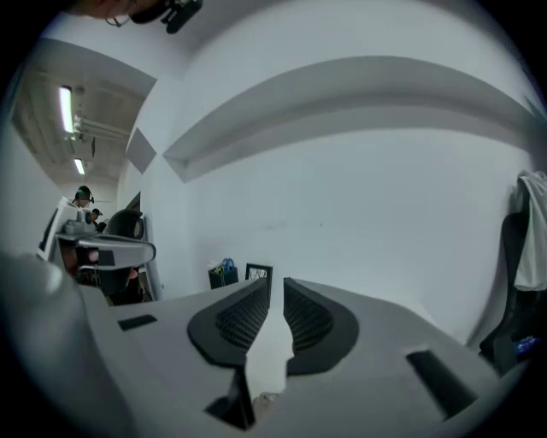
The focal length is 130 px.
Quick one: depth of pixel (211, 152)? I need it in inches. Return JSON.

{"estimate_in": 23.5}

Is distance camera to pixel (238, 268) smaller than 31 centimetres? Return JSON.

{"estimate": false}

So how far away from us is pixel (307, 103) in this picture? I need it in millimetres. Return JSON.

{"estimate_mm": 382}

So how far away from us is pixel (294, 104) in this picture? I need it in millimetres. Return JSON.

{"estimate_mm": 391}

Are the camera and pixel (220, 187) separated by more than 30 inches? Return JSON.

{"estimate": false}

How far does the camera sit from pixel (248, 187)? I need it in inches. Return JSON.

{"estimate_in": 19.7}

